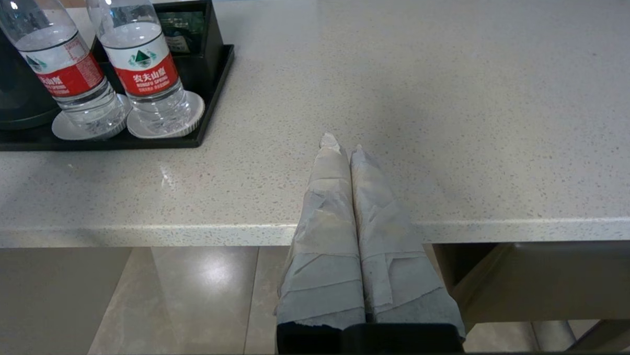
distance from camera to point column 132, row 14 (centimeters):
34
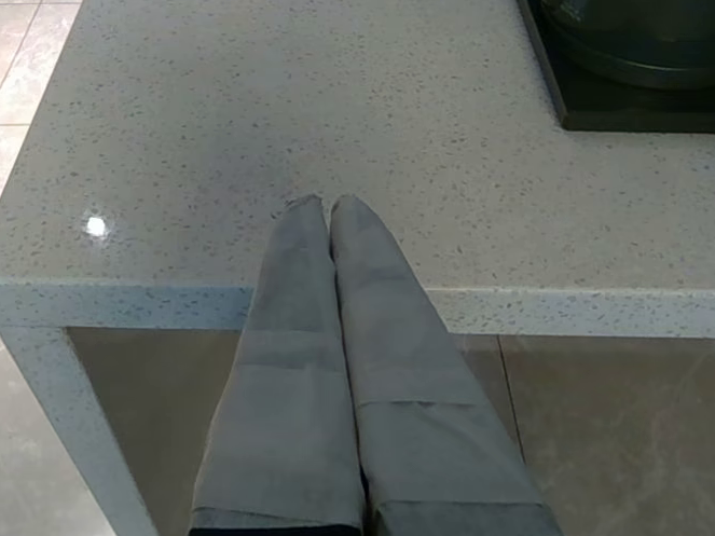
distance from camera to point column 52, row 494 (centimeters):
129
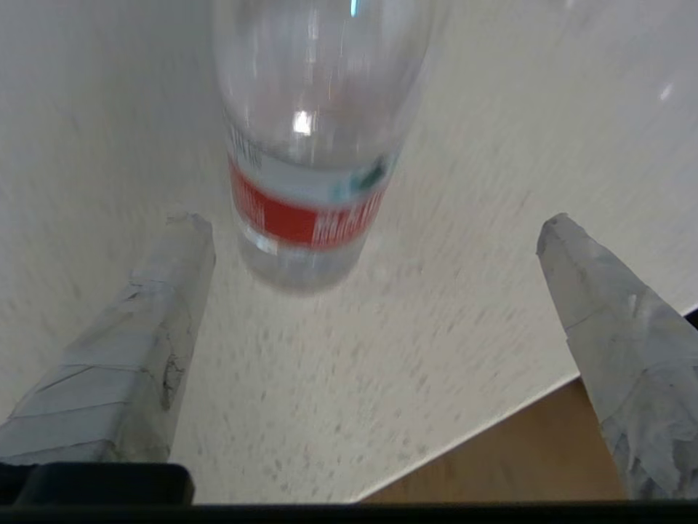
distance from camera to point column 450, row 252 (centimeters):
24
